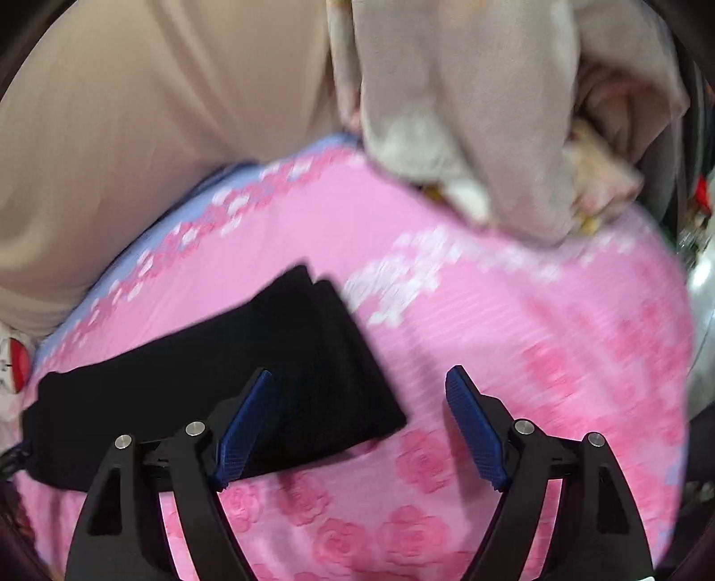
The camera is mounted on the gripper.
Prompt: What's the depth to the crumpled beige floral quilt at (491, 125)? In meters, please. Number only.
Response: 0.202

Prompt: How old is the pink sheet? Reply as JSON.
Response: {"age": null, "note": "can't tell from the photo"}

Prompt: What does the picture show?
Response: A gripper with blue-padded fingers is held over a pink floral surface with a folded black cloth item and beige fabrics on it.

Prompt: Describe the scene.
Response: A folded black piece of fabric lies on a pink floral sheet. Behind it are a smooth beige item and a crumpled beige cloth with some floral patterning. Two dark gripper fingers with blue pads reach in from the bottom edge.

